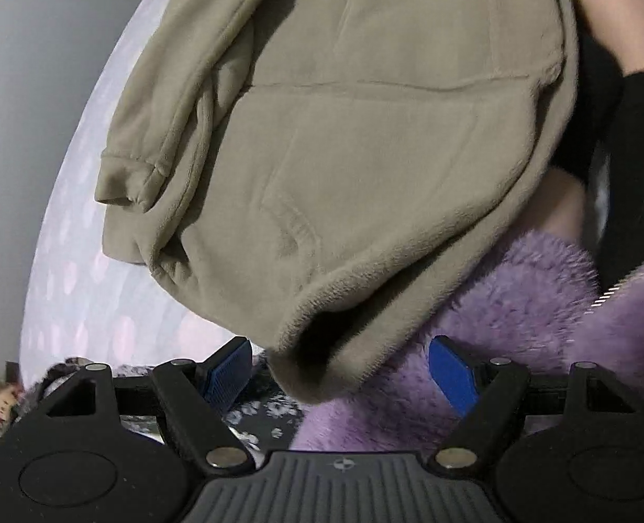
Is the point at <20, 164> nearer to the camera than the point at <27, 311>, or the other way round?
point at <27, 311>

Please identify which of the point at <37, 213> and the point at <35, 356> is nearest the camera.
point at <35, 356>

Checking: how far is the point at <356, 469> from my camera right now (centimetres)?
6.1

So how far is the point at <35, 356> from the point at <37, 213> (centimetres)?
81.3

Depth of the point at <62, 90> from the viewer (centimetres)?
117.6

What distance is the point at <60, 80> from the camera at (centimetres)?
115.3

